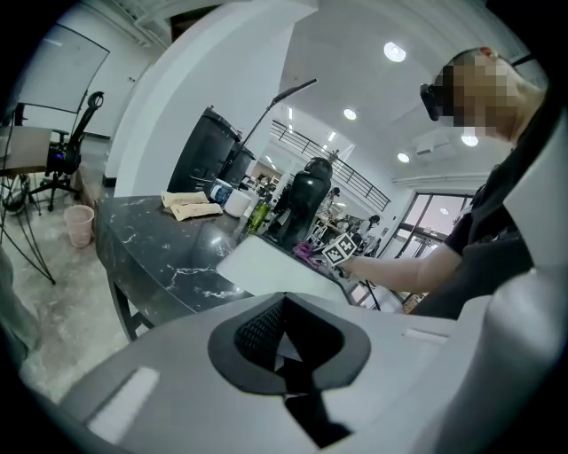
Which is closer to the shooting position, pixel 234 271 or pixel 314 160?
pixel 234 271

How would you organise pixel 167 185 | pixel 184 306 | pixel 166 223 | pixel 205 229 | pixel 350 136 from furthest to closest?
pixel 350 136 > pixel 167 185 > pixel 205 229 > pixel 166 223 > pixel 184 306

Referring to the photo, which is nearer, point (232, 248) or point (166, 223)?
point (166, 223)

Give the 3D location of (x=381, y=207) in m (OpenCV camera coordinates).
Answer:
(4.564, -0.889, 5.393)

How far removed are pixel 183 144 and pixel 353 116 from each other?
5.65 meters

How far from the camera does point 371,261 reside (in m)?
0.38

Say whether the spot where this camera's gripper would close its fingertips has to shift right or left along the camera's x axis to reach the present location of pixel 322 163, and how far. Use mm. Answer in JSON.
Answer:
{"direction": "right", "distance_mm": 314}

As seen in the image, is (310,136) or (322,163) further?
(310,136)

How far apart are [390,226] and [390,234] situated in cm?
37.2

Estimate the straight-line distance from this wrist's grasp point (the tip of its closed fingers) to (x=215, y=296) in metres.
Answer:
0.14

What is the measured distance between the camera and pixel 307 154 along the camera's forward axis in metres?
5.39

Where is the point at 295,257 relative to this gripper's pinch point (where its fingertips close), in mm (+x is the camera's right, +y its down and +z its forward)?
(45, 77, 430)

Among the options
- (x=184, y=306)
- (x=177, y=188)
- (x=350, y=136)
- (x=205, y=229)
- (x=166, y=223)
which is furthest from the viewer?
(x=350, y=136)

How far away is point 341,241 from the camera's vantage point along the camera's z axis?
0.40 m

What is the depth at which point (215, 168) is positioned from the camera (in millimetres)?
1153

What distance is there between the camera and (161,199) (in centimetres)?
29.2

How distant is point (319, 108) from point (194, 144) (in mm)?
5413

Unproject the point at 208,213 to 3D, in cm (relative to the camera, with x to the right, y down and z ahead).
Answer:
(-23.5, -4.0, 38.7)

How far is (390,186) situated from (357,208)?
204.3cm

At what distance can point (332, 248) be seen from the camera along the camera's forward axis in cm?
40.5

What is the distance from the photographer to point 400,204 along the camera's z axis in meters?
4.73

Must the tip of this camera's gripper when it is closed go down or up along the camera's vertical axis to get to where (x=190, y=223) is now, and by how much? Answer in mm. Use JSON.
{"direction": "up", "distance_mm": 61}

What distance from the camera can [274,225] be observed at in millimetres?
1224

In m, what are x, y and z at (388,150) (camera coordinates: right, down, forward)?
(4.214, -3.049, 4.119)

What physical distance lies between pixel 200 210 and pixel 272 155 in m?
5.83

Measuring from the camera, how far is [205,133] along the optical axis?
0.84 m

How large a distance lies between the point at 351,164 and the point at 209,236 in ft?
21.39
